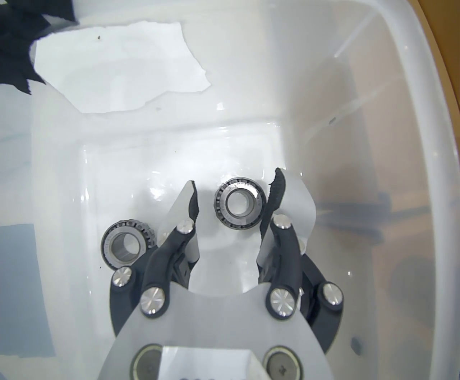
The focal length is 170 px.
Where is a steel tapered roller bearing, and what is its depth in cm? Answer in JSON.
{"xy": [240, 206], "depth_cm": 13.2}
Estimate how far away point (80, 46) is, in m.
0.06
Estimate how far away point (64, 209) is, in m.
0.14
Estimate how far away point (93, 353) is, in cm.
12.8
